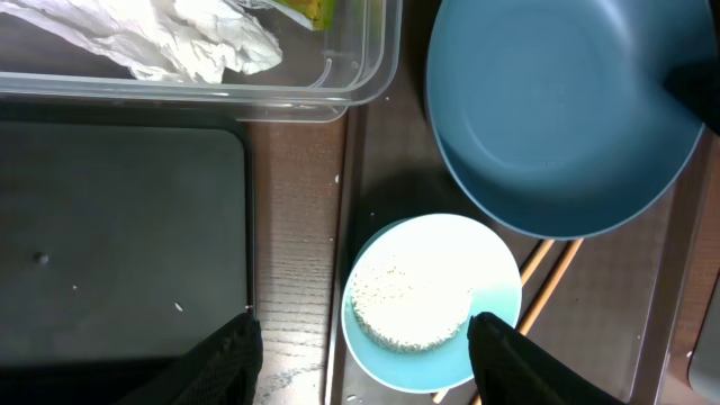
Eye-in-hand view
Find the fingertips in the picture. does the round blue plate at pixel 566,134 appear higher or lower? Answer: higher
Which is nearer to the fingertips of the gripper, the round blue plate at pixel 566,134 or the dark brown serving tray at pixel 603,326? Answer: the round blue plate
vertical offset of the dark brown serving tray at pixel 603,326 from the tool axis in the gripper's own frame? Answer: down by 0.165 m
